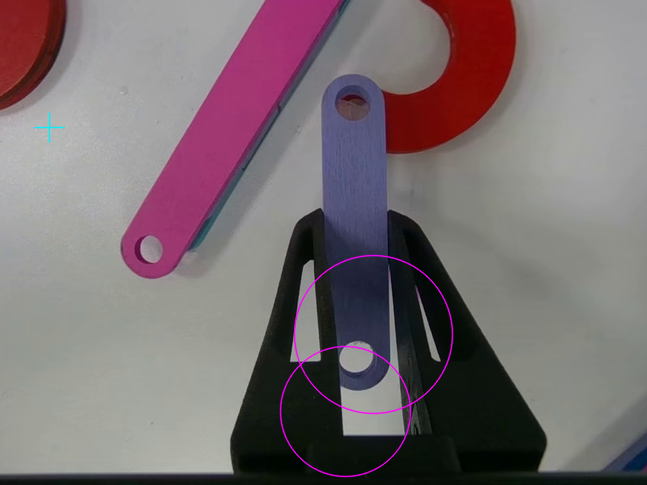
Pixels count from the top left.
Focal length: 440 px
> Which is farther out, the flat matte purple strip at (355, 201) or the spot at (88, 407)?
spot at (88, 407)
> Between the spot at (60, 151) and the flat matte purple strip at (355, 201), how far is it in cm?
11.1
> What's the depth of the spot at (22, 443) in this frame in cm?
16.6
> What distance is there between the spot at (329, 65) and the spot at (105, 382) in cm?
14.0
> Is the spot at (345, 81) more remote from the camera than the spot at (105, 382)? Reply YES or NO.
NO.
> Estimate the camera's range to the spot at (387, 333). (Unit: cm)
12.3
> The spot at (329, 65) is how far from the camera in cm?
14.5
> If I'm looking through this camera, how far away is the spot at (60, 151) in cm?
15.5
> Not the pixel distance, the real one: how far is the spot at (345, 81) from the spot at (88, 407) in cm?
14.9
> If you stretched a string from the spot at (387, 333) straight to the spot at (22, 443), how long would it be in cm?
15.0
